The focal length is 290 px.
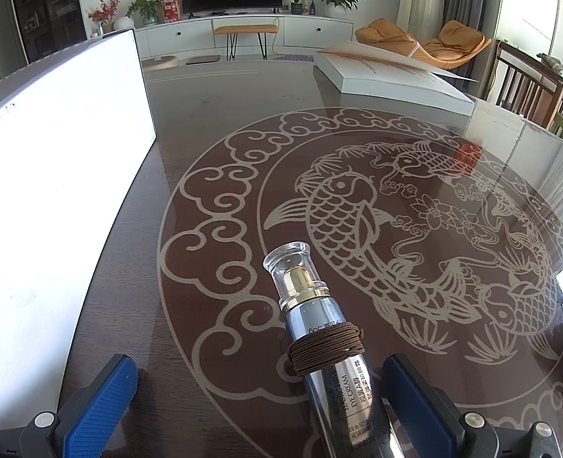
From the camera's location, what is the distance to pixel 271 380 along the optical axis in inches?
4.21

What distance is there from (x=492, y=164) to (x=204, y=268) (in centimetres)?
30.8

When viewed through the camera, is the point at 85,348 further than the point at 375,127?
No

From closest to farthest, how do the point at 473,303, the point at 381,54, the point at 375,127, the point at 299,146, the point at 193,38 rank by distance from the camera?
the point at 473,303, the point at 299,146, the point at 375,127, the point at 381,54, the point at 193,38

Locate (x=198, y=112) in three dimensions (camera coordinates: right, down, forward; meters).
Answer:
(-0.080, -0.119, 0.271)

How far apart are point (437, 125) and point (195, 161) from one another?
10.77 inches

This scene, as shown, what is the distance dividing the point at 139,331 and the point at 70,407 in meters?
0.059

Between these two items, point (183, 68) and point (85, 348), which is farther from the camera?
point (183, 68)

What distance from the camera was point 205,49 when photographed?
220.7 centimetres

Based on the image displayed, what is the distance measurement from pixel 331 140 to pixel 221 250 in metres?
0.142

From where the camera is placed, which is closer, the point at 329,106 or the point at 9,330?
the point at 9,330

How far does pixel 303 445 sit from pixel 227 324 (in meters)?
0.062

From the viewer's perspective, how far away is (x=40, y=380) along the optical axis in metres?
0.077

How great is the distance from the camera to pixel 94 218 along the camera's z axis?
0.138m

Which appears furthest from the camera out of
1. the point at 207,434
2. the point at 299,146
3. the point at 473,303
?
the point at 299,146

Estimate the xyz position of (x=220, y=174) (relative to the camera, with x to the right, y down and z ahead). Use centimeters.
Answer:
(-4.1, -3.8, 19.6)

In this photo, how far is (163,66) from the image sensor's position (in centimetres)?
200.4

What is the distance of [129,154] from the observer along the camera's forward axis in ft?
0.597

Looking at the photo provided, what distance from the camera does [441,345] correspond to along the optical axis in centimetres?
12.1

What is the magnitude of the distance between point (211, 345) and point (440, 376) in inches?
4.23

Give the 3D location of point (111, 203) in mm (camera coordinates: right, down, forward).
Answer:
(-103, -18, 158)

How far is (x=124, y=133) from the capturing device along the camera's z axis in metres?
0.171

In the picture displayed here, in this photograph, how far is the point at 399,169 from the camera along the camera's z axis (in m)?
0.217
